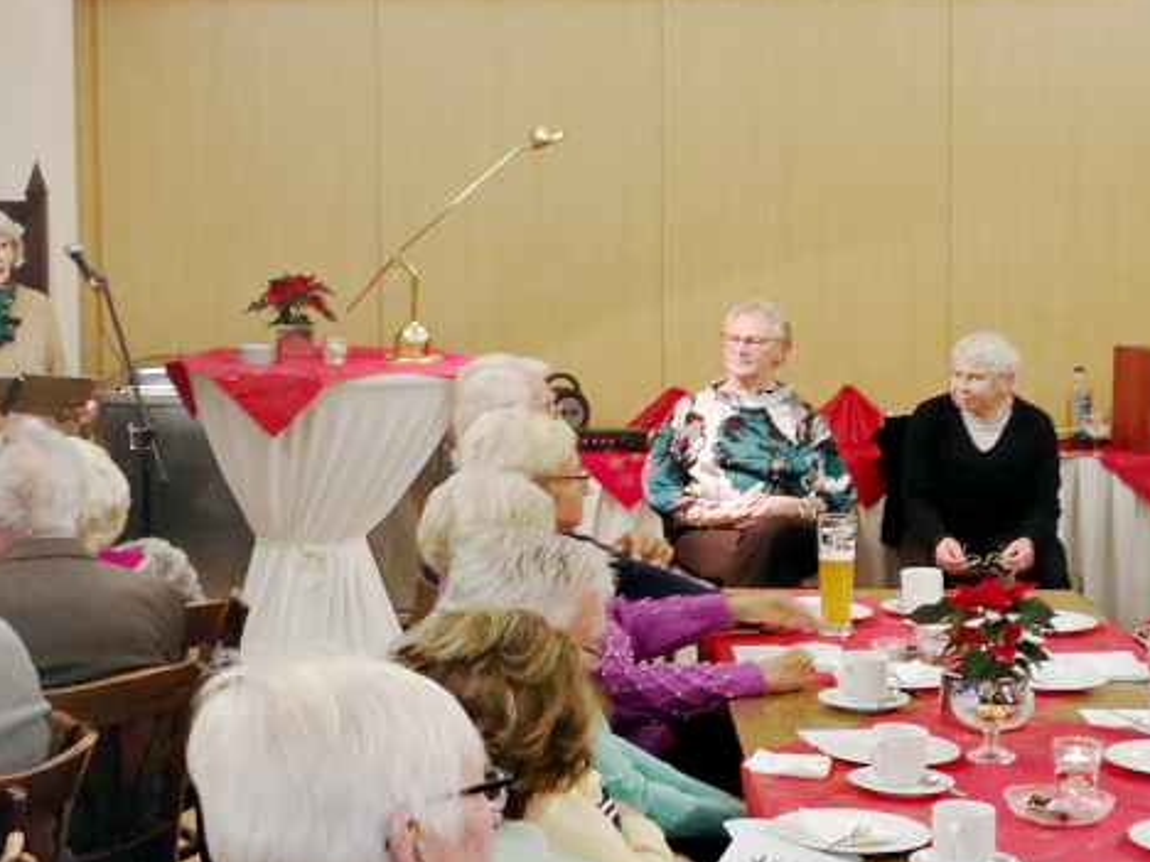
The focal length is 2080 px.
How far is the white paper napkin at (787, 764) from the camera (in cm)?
300.2
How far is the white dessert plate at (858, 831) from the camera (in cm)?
258.4
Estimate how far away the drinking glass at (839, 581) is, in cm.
420.3
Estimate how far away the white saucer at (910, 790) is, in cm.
284.8
